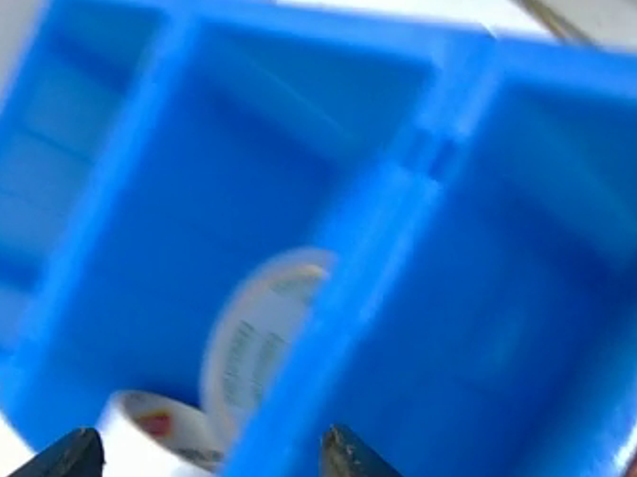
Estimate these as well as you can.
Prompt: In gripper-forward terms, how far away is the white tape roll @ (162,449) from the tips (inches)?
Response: 3.1 inches

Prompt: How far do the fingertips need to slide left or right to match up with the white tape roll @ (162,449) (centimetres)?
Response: left 2.3 centimetres

